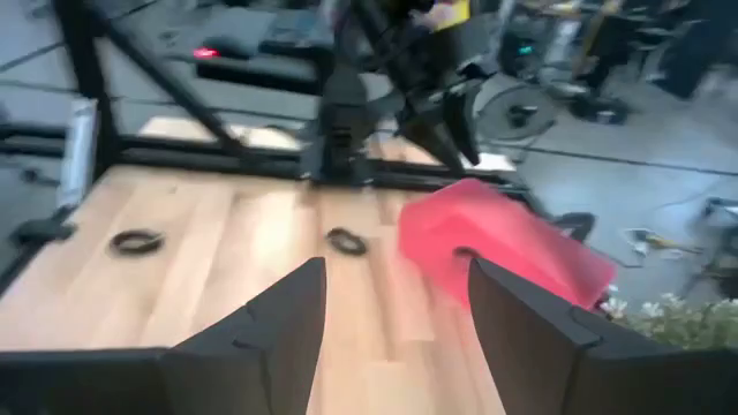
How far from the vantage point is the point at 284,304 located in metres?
0.074

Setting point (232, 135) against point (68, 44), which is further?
point (232, 135)

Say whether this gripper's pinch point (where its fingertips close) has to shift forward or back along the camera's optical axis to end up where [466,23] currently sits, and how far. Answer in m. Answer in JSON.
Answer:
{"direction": "forward", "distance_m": 0.205}

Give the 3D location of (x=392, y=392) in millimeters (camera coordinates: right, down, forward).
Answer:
(28, 184, 377)

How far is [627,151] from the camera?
3.348m

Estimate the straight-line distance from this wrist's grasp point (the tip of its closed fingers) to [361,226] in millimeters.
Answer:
467

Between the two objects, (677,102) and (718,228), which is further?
(677,102)

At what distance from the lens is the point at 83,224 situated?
0.483 m

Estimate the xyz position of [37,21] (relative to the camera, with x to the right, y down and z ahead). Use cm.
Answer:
(-292.2, -168.9, 331.6)

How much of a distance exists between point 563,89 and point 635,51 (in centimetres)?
72.5

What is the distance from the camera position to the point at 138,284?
0.427 metres

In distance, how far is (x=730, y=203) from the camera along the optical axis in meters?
2.577

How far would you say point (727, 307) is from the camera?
10.19 inches

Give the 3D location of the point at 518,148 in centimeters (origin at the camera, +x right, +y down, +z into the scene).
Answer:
(119.0, -48.5, 290.1)

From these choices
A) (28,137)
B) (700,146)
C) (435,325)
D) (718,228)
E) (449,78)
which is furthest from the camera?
(700,146)

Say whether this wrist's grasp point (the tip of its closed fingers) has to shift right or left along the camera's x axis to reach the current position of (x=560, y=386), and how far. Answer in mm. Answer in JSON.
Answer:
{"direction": "right", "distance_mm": 24}

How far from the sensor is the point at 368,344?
41.7cm

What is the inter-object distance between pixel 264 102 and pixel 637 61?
4.603 m

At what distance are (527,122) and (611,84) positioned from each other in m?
2.158

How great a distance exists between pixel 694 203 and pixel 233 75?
3364 millimetres

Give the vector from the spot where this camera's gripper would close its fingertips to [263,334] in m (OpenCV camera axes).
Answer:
(-0.028, 0.002, -0.047)

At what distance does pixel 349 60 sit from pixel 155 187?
1.157ft

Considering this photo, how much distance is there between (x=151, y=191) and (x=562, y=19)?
491.9 centimetres

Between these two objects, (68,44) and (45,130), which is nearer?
(68,44)

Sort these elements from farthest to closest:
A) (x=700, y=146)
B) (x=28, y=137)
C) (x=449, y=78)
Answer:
(x=700, y=146) → (x=28, y=137) → (x=449, y=78)

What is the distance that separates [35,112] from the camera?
2.196 metres

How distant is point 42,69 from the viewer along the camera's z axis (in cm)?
263.5
